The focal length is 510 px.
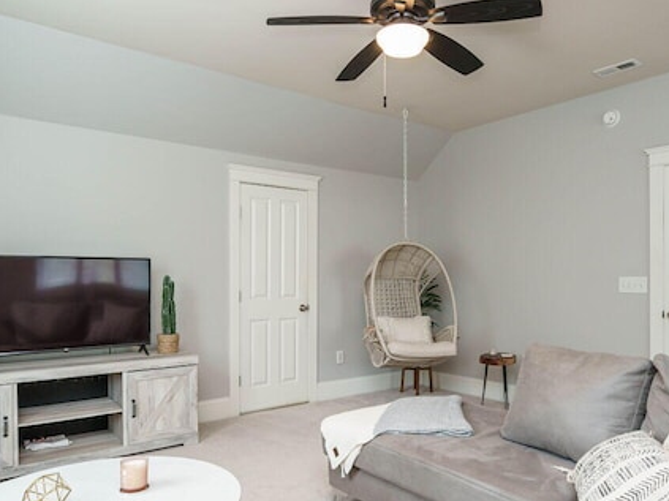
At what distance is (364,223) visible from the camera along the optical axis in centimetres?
554

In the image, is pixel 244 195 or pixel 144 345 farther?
pixel 244 195

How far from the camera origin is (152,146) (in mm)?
4353

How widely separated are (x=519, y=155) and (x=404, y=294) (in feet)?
5.89

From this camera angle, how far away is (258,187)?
486 centimetres

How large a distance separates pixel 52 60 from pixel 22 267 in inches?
53.3

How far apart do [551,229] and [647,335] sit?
121cm

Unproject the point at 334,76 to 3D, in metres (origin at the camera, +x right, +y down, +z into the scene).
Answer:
(0.01, -1.31, 3.97)

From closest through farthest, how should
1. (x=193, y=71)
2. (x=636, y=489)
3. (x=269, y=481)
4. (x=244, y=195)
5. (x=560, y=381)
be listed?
(x=636, y=489)
(x=560, y=381)
(x=269, y=481)
(x=193, y=71)
(x=244, y=195)

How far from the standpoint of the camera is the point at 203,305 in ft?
14.7

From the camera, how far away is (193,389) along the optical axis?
3807mm

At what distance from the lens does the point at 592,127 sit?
4.25m

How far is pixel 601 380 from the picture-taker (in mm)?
1938

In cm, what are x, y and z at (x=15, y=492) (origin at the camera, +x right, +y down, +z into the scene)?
(-111, 85, 186)

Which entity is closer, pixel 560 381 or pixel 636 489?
pixel 636 489

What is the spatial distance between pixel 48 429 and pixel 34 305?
2.97 ft

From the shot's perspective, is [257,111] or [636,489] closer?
[636,489]

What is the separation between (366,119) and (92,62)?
226cm

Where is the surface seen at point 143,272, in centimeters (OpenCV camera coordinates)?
(-142, 17, 398)

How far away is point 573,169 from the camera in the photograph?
14.4 ft

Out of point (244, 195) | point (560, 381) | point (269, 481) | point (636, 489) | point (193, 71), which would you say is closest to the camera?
point (636, 489)

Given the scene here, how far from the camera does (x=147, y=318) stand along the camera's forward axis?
13.0 feet

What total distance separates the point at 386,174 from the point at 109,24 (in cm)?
314
